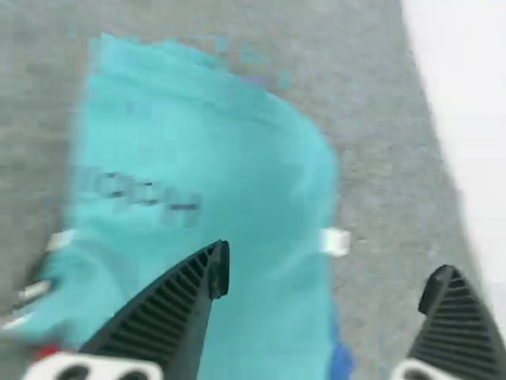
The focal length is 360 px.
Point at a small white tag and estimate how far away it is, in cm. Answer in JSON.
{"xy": [334, 237], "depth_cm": 31.2}
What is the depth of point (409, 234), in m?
0.343
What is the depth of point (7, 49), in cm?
26.0
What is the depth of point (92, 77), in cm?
27.2
